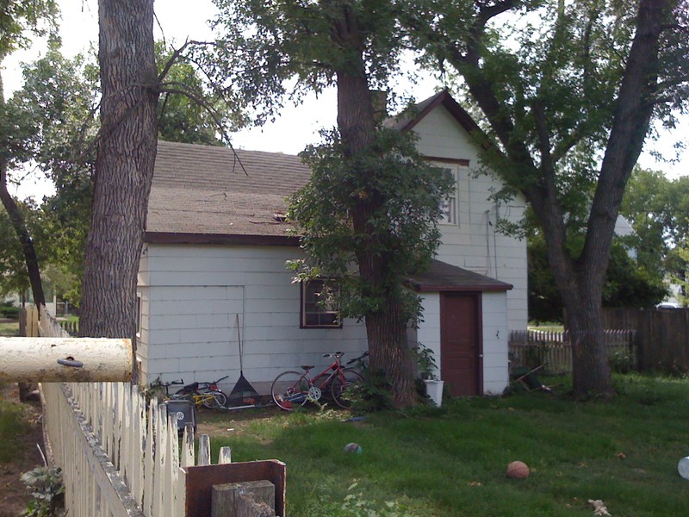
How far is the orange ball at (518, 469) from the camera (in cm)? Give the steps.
Edges: (506, 471), (529, 471)
Real size ≈ 26.7 cm
Size in pixels = 529 - 506 = 23 px
Focal length ≈ 700 px
Distance from the camera = focal length * real size / size in pixels = 700 * 26.7 / 23 = 812.6 cm
